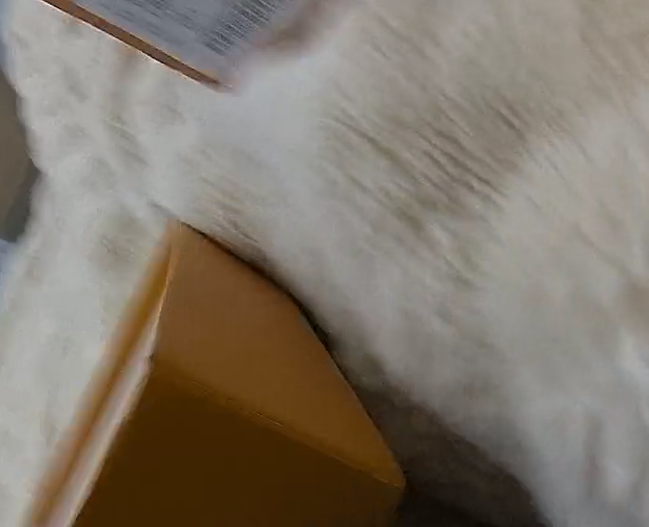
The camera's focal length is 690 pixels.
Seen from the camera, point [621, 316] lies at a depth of 4.0in.
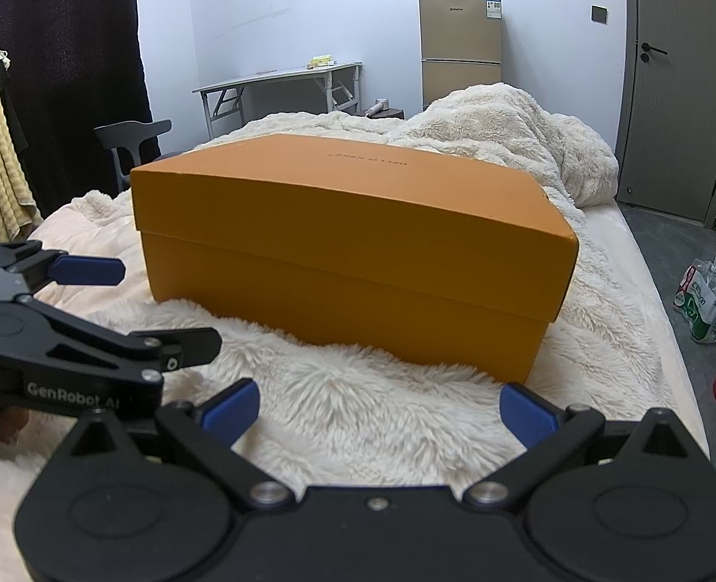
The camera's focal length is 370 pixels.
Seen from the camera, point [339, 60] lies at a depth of 79.8in.
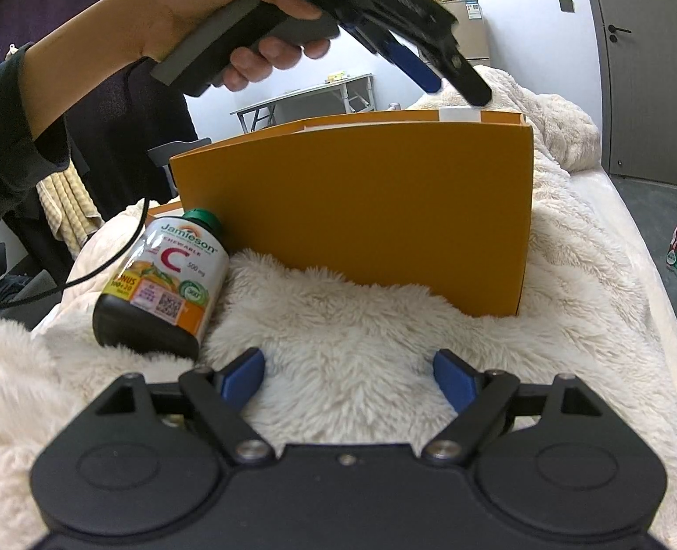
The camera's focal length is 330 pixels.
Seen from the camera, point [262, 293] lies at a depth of 8.4in.
